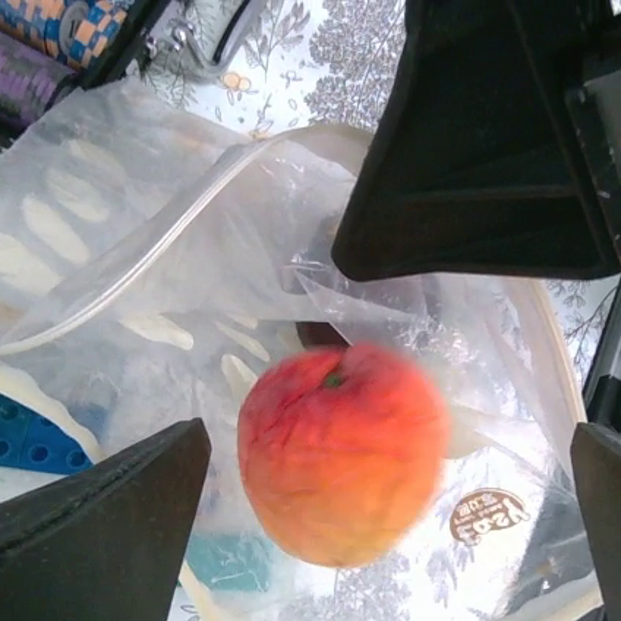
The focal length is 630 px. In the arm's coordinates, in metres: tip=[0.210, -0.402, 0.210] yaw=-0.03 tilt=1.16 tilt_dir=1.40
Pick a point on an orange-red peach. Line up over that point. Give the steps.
Orange-red peach: pixel (343, 451)
Where the gripper would land: (360, 448)
Offset right in the picture ≈ -0.005 m
Offset up in the picture ≈ 0.000 m
Picture right, in the arm's axes = (cos(yaw), sin(yaw)) = (cos(-0.03), sin(-0.03)) = (1.000, -0.030)
Picture up, in the arm's axes = (-sin(yaw), cos(yaw)) = (0.030, 1.000)
Move = offset right · picture right + offset up · picture up = -0.005 · (1.000, -0.030) + 0.000 · (0.030, 1.000) = (-0.005, 0.000) m
New position = tip + move = (0.210, -0.402) + (-0.005, 0.000) = (0.205, -0.402) m
Length of the move = √((-0.005)² + 0.000²) = 0.005 m
Lined up already (within 0.02 m)? 0.005 < 0.02, so yes
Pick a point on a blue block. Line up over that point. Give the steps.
Blue block: pixel (13, 432)
Where the gripper would land: (360, 448)
Offset right in the picture ≈ -0.121 m
Offset up in the picture ≈ 0.020 m
Picture right, in the arm's axes = (cos(yaw), sin(yaw)) = (cos(-0.03), sin(-0.03)) = (1.000, -0.030)
Picture up, in the arm's axes = (-sin(yaw), cos(yaw)) = (0.030, 1.000)
Move = offset right · picture right + offset up · picture up = -0.121 · (1.000, -0.030) + 0.020 · (0.030, 1.000) = (-0.120, 0.024) m
New position = tip + move = (0.210, -0.402) + (-0.120, 0.024) = (0.090, -0.378) m
Length of the move = √((-0.120)² + 0.024²) = 0.122 m
Lined up already (within 0.02 m)? 0.122 ≥ 0.02, so no
